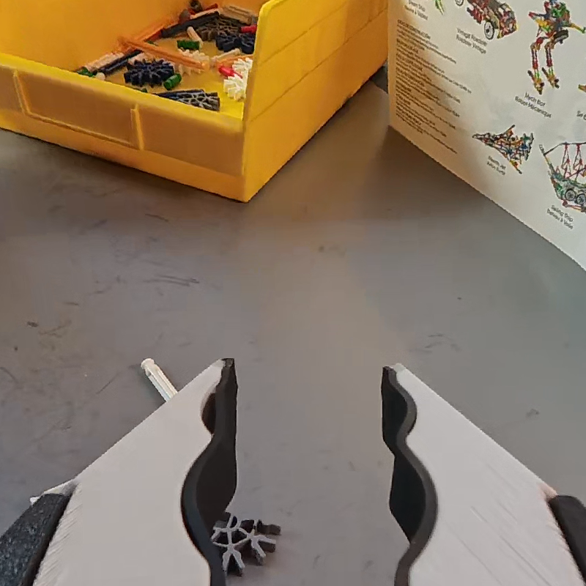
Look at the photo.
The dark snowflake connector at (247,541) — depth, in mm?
The depth is 191 mm.
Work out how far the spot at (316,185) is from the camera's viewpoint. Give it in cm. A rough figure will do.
I'd estimate 40 cm.
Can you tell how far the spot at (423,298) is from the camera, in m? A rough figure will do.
Roughly 0.31 m.
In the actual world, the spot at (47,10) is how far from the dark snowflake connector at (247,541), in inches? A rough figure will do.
It's about 16 in.
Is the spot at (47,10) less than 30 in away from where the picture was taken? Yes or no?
Yes
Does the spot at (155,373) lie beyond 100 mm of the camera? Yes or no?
Yes
